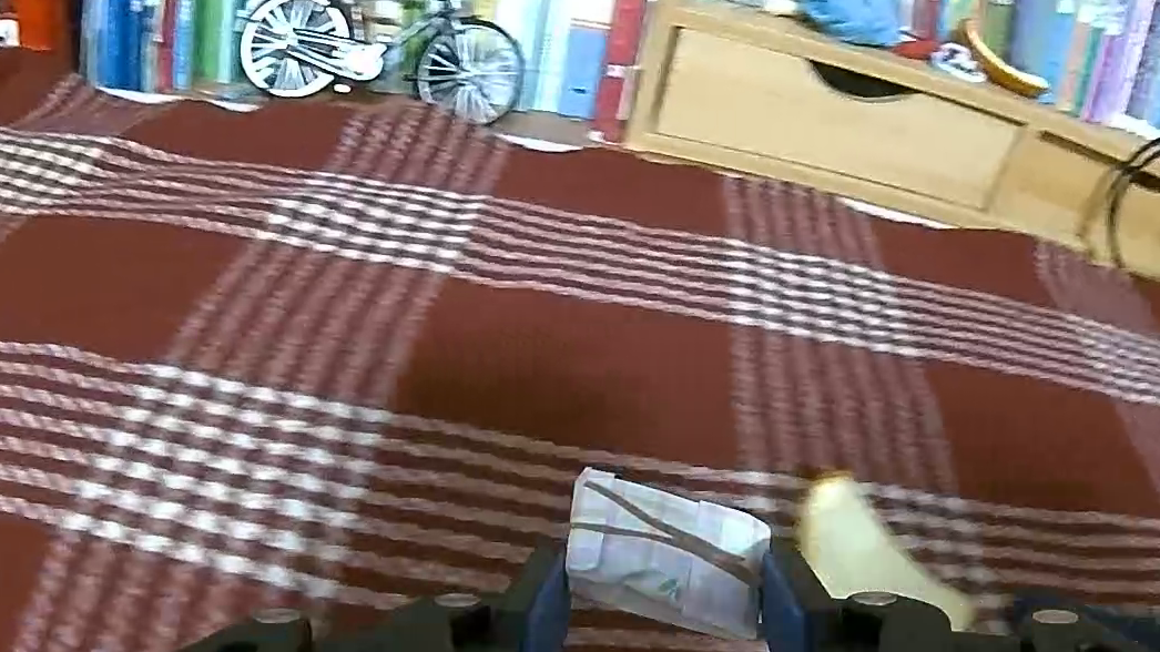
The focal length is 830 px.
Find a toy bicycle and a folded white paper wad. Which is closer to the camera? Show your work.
Toy bicycle: at (384, 41), depth ~ 45.1 cm
Folded white paper wad: at (667, 559), depth ~ 14.6 cm
Compare the depths: 14.6 < 45.1
Answer: folded white paper wad
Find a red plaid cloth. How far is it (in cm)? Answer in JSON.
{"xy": [345, 329], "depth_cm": 28.3}
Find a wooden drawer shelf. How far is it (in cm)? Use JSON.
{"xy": [855, 108], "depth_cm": 48.6}
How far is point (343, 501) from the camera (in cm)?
22.4
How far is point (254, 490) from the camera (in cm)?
21.7
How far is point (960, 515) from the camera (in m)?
0.286
